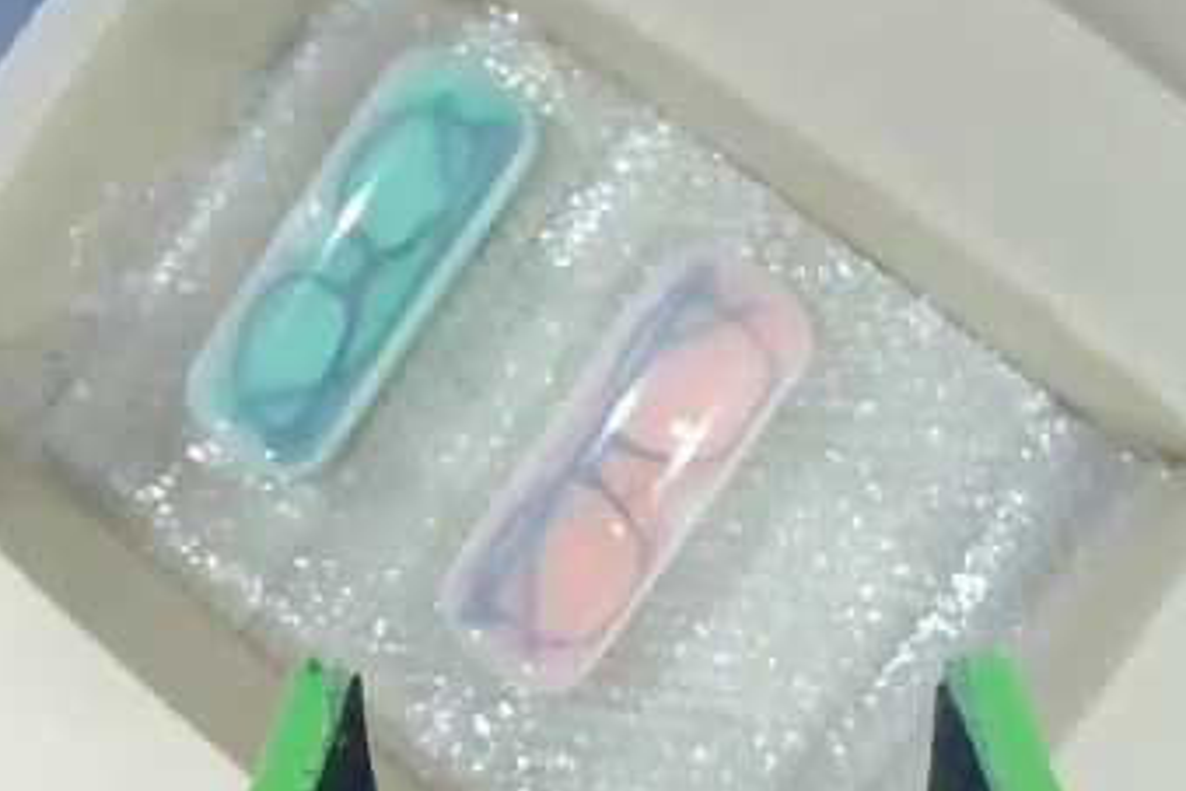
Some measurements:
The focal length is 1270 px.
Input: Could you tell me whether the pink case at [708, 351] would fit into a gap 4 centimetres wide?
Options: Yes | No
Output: No
